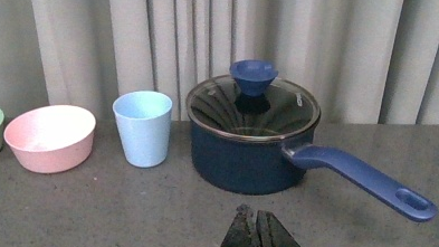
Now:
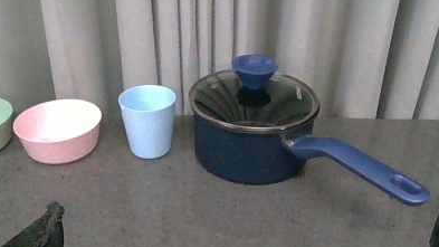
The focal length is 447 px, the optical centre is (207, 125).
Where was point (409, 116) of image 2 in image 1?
[412, 121]
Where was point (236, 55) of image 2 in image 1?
[234, 60]
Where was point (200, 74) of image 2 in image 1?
[197, 78]
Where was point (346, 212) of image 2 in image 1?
[349, 224]
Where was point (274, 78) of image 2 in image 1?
[274, 84]
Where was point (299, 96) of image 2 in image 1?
[300, 103]
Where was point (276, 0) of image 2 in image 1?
[275, 2]
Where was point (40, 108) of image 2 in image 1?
[32, 115]
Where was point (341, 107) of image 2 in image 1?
[342, 112]
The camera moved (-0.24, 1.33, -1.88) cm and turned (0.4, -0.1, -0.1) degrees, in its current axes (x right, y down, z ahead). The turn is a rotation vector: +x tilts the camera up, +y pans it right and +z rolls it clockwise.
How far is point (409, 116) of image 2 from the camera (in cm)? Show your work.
Match in image 1: (412, 121)
Lens distortion: small
Corrected for the turn = (412, 121) rotated by (-0.4, 0.1, 0.1) degrees = (413, 124)
Disparity in y = 124 - 116 = 8 px, too small to triangulate
Estimated depth ≈ 72.9 cm
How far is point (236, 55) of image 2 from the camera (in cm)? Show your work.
Match in image 1: (234, 60)
Lens distortion: small
Corrected for the turn = (234, 60) rotated by (-0.4, 0.1, 0.1) degrees = (235, 63)
Disparity in y = 63 - 55 = 8 px, too small to triangulate
Estimated depth ≈ 66.8 cm
